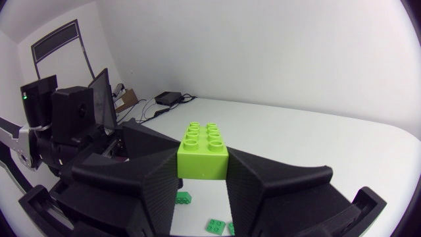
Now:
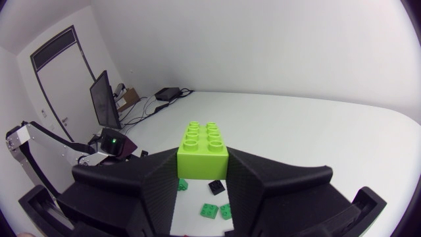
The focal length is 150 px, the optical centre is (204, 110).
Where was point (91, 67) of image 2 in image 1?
[91, 64]
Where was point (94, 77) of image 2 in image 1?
[93, 74]
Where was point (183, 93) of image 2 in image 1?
[185, 98]
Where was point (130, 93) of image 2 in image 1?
[128, 94]
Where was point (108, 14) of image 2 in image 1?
[113, 11]
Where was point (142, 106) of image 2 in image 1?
[141, 108]
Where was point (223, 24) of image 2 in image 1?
[233, 30]
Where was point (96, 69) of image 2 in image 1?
[96, 67]
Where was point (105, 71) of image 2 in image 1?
[106, 69]
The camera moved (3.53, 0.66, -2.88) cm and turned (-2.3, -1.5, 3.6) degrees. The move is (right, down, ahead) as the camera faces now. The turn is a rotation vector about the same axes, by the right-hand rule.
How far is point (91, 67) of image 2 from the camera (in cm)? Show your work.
Same point in image 1: (91, 64)
Lens distortion: too large to triangulate
Depth by eye ~ 202.2 cm
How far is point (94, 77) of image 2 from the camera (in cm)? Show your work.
Same point in image 1: (93, 74)
Lens distortion: too large to triangulate
Depth by eye ~ 208.5 cm
